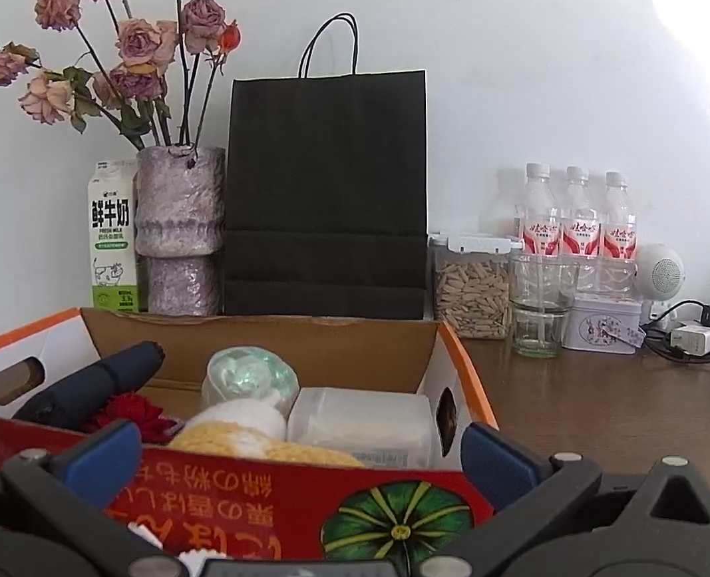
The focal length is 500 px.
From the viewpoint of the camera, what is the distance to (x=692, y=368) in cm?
48.7

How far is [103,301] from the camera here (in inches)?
26.07

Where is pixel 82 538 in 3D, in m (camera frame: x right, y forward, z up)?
(-0.038, 0.055, -0.035)

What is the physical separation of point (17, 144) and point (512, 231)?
2.882 ft

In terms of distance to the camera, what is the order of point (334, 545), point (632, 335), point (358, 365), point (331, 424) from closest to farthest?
1. point (334, 545)
2. point (331, 424)
3. point (358, 365)
4. point (632, 335)

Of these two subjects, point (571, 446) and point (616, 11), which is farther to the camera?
point (616, 11)

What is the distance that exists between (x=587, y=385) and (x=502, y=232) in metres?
0.295

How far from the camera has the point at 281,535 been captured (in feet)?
0.584

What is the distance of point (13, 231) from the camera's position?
776 millimetres

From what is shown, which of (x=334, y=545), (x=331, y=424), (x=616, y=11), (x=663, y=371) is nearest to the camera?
(x=334, y=545)

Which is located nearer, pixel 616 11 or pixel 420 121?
pixel 420 121

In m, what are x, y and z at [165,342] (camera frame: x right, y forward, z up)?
(-0.165, 0.408, -0.047)

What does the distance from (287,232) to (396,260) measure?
13.9 centimetres

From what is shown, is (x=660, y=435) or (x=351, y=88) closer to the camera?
(x=660, y=435)

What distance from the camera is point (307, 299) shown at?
0.614 m

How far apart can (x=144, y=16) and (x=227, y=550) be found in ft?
2.650

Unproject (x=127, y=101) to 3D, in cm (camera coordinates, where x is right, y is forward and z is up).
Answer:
(-31.5, 61.4, 27.0)

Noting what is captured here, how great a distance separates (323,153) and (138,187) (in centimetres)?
26.3

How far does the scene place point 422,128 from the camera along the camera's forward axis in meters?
0.557

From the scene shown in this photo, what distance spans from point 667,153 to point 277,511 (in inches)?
29.57

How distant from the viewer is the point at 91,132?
28.70 inches

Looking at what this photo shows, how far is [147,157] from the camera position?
23.79 inches

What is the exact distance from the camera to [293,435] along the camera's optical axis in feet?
0.881
